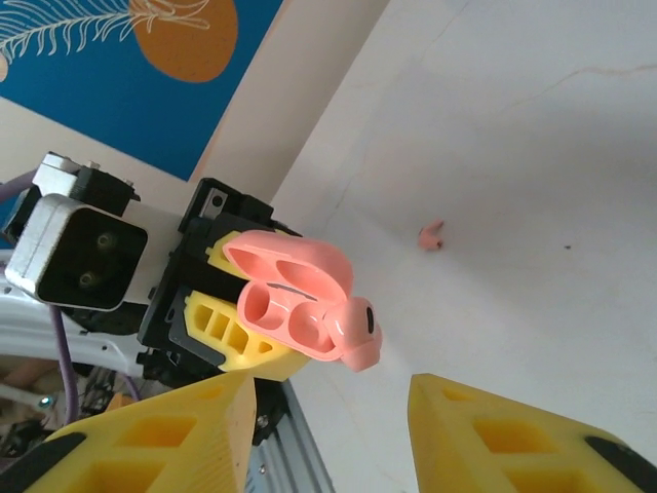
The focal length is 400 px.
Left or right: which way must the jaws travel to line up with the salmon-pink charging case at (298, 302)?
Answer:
To bring the tool in line with the salmon-pink charging case, nudge it left.
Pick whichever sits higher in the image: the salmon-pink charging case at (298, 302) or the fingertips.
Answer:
The salmon-pink charging case at (298, 302) is higher in the image.
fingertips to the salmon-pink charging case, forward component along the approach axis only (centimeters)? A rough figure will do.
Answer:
Along where the gripper points, the separation between its tips and the salmon-pink charging case is 5cm.
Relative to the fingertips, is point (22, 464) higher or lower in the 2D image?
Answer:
In the 2D image, point (22, 464) appears lower than the fingertips.
